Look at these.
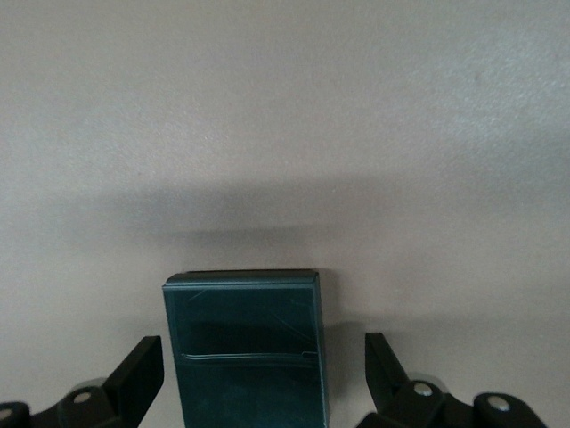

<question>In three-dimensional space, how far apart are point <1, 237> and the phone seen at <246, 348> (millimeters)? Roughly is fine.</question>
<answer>155 millimeters.</answer>
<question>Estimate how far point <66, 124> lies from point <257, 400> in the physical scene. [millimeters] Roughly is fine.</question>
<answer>161 millimeters.</answer>
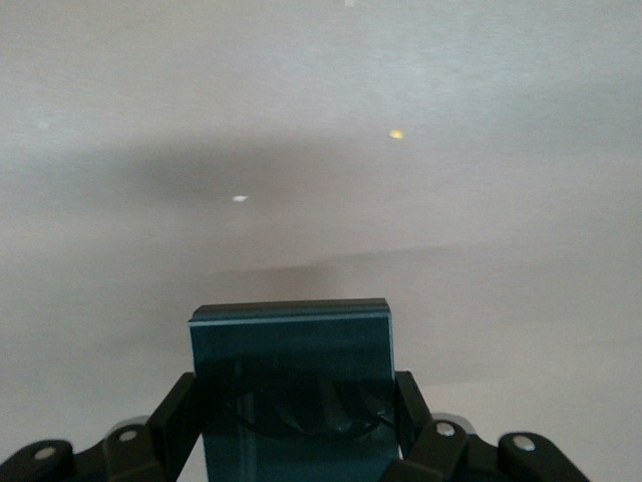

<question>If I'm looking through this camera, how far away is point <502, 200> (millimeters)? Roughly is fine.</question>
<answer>194 millimeters.</answer>
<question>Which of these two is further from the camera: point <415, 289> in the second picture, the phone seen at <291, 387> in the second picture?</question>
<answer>Point <415, 289> in the second picture.</answer>
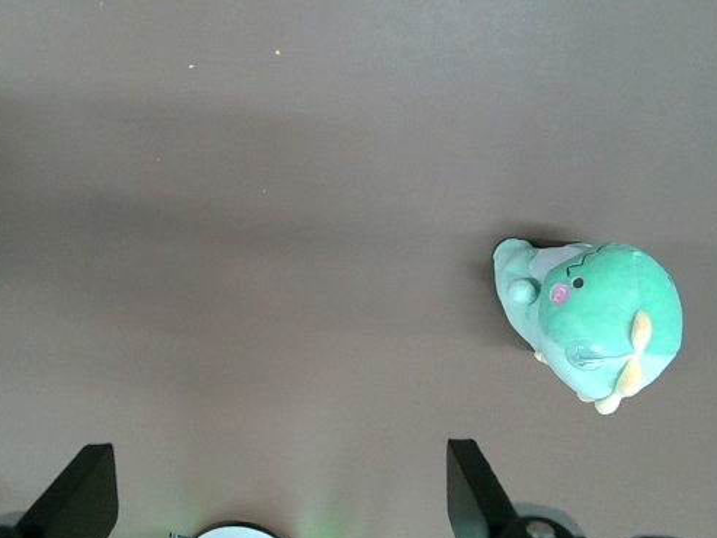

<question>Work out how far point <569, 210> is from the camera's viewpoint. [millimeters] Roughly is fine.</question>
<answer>568 millimeters.</answer>
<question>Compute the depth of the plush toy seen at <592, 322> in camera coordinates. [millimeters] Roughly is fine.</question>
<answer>427 millimeters.</answer>
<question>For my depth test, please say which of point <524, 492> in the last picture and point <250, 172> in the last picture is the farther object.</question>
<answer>Point <524, 492> in the last picture.</answer>
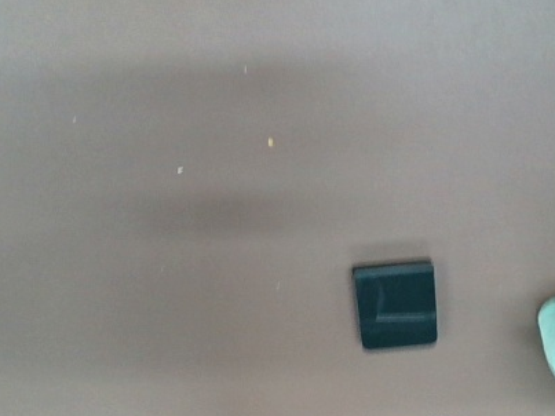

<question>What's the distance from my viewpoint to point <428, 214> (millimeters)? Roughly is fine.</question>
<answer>456 millimeters.</answer>
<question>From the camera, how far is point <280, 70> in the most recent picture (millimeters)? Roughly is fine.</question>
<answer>434 millimeters.</answer>
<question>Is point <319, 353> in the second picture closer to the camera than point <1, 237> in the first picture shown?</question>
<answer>Yes.</answer>
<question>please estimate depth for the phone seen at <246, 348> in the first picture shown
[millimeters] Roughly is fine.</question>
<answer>145 millimeters.</answer>
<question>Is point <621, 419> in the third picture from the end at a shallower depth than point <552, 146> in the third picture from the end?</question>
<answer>No.</answer>
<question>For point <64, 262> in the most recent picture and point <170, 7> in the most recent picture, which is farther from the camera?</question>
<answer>Point <64, 262> in the most recent picture.</answer>
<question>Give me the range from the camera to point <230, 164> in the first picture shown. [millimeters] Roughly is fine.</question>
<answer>156 millimeters.</answer>
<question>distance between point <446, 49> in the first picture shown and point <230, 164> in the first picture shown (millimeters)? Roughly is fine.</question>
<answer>99 millimeters.</answer>
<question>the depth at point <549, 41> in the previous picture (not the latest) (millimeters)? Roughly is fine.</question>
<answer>511 millimeters.</answer>
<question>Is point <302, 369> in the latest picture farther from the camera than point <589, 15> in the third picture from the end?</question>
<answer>Yes.</answer>
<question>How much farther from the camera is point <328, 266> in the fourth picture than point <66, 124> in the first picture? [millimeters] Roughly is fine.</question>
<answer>310 millimeters.</answer>
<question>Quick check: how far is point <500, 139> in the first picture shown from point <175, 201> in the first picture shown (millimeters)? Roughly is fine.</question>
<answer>141 millimeters.</answer>
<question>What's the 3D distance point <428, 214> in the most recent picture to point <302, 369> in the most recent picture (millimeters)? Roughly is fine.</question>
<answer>198 millimeters.</answer>
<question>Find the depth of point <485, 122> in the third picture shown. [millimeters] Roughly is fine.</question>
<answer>536 millimeters.</answer>
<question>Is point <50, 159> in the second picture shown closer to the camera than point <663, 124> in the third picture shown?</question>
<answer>Yes.</answer>
